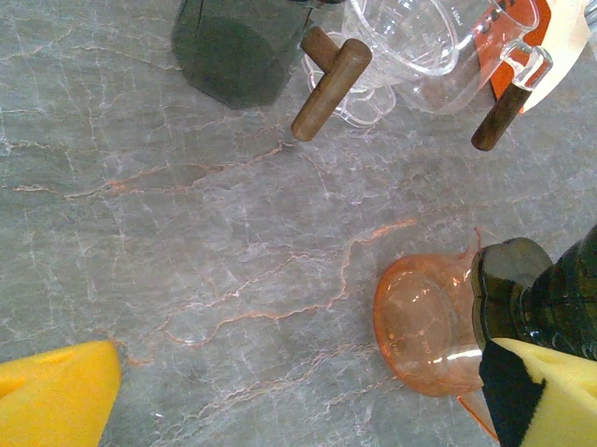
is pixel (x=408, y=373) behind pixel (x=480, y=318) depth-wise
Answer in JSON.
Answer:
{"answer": true}
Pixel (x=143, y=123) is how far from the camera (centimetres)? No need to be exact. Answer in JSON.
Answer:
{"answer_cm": 24}
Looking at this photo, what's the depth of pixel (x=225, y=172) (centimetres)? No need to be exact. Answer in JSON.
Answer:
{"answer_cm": 26}
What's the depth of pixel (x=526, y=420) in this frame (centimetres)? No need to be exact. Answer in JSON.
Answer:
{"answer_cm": 8}
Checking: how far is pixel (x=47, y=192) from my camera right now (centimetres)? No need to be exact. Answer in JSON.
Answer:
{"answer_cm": 20}
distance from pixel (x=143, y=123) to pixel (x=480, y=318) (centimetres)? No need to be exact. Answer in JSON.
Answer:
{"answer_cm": 23}
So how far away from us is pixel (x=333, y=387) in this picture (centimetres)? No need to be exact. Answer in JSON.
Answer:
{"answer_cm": 24}
